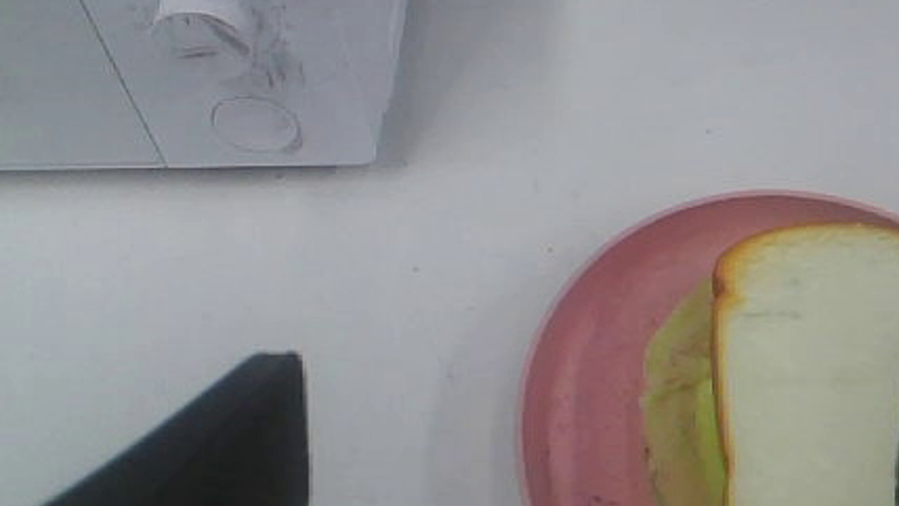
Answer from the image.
Q: If the round button at column 248, row 120 switched sides relative to the gripper, would it end up on the camera's left?
[A] no [B] yes
A: [A] no
Q: If this photo were flipped top to bottom, which half would the round button at column 248, row 120 appear in, right or left?
[A] left [B] right
A: [A] left
